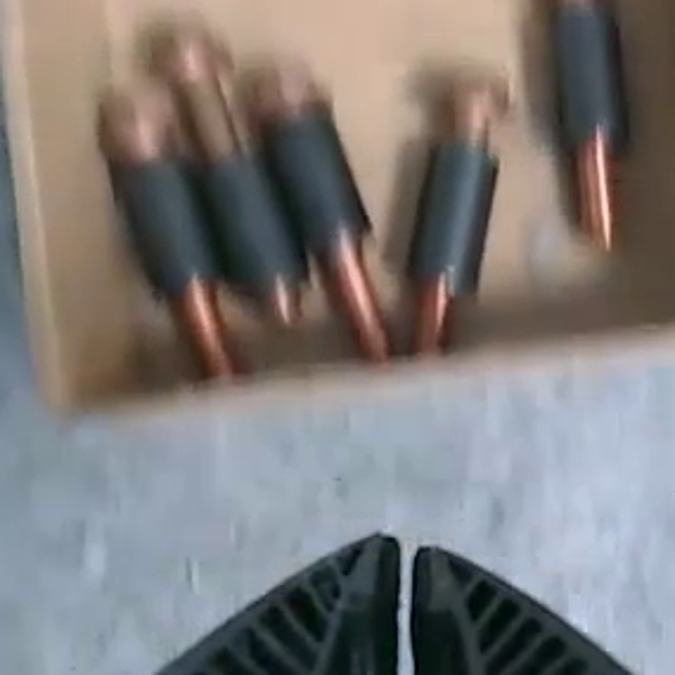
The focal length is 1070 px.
Would moving the gripper rightward in the image take it from the smooth dark tubular sleeve at pixel (458,195) toward the dark metal sleeve at pixel (157,202)?
no
A person faces the camera. To push the smooth dark tubular sleeve at pixel (458,195) toward the dark metal sleeve at pixel (157,202), which way should they slide it, their left or right?
right
